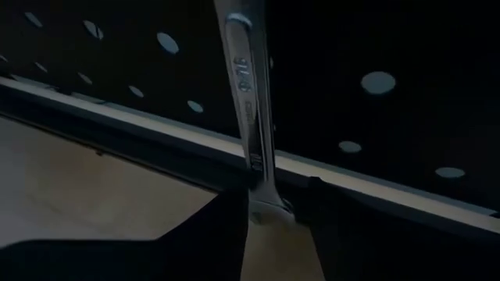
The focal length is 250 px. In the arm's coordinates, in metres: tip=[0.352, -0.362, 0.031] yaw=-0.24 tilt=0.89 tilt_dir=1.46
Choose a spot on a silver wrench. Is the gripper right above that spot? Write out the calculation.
Silver wrench: pixel (251, 117)
Where the gripper would land: (276, 184)
Offset right in the picture ≈ -0.005 m
Offset up in the picture ≈ 0.006 m
Picture right, in the arm's axes = (cos(yaw), sin(yaw)) = (cos(-0.24), sin(-0.24)) = (0.971, -0.238)
Picture up, in the arm's axes = (-sin(yaw), cos(yaw)) = (0.238, 0.971)
Move = offset right · picture right + offset up · picture up = -0.005 · (0.971, -0.238) + 0.006 · (0.238, 0.971) = (-0.003, 0.007) m
Goal = tip + move = (0.352, -0.362) + (-0.003, 0.007) = (0.349, -0.355) m
Distance to move = √((-0.003)² + 0.007²) = 0.008 m
Lined up (within 0.02 m)? 0.008 < 0.02, so yes
